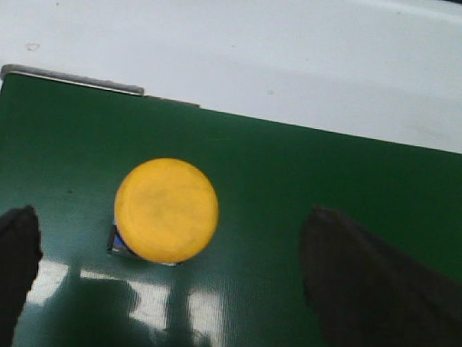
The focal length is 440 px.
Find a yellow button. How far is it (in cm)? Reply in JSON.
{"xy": [166, 201], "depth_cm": 15.5}
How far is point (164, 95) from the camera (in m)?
0.33
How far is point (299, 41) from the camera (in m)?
0.35
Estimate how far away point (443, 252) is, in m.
0.24
